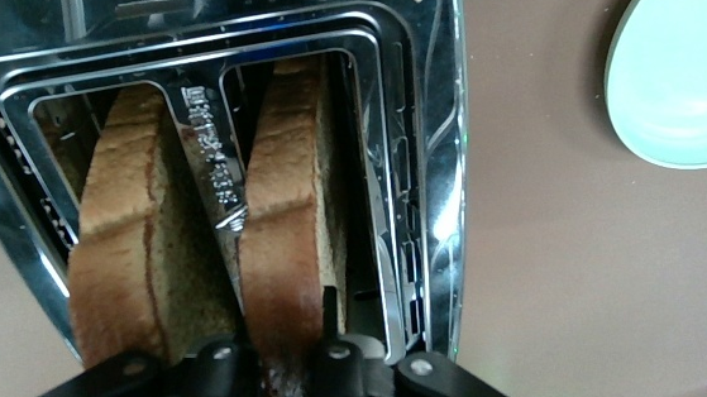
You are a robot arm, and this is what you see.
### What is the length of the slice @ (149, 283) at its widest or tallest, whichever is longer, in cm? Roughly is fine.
6 cm

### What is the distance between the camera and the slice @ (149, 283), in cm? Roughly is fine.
12 cm

